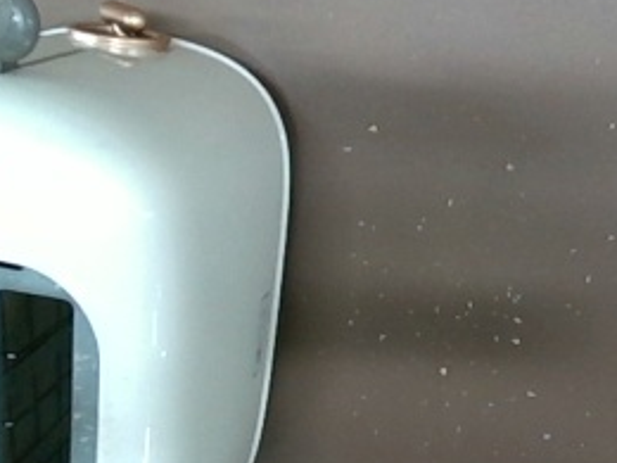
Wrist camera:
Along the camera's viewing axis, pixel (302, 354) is 455 mm out.
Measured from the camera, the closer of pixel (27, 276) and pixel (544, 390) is pixel (27, 276).
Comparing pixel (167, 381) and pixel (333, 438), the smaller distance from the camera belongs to pixel (167, 381).
